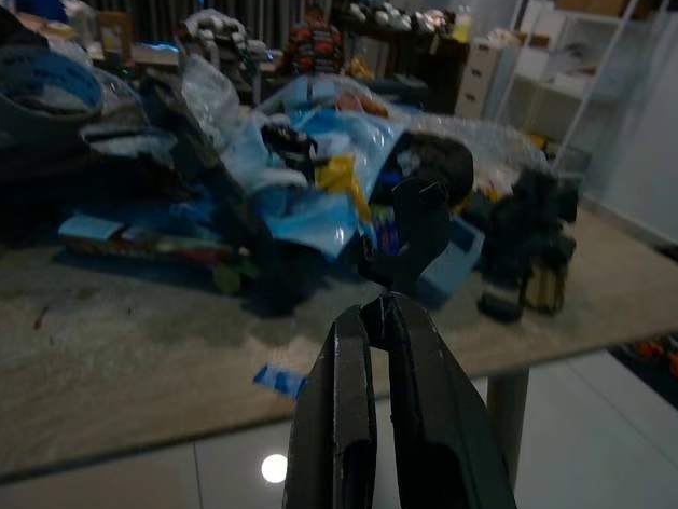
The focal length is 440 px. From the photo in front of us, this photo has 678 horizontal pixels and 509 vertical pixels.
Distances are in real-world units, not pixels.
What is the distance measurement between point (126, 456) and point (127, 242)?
0.152 m

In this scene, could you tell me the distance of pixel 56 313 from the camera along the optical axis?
0.285 metres

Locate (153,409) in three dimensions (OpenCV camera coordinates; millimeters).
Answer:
(-99, 83, 239)

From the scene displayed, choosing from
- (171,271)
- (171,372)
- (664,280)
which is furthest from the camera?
(664,280)

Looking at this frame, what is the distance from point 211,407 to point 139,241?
0.138 m

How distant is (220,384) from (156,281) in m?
0.104

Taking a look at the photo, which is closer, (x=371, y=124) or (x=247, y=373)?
(x=247, y=373)

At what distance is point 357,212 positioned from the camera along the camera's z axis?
31.4 centimetres

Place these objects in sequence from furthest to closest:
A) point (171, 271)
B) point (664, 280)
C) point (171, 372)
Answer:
point (664, 280) → point (171, 271) → point (171, 372)

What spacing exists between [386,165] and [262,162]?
3.79 inches

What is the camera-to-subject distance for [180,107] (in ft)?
1.071

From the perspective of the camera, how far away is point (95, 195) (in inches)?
13.44

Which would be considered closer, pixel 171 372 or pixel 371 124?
pixel 171 372

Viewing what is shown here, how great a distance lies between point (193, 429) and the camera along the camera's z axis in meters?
0.232

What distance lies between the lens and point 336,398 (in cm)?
7.2

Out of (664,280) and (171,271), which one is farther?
(664,280)

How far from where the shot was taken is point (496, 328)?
33.6cm

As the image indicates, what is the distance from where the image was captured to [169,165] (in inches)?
13.27

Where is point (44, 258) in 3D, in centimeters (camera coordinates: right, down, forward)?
(-21.5, 0.3, 32.5)

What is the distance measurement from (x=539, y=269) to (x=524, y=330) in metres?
0.069

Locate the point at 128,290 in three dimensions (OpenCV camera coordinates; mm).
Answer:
(-146, 25, 310)

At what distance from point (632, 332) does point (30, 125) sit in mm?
498

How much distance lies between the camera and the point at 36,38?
0.394 m
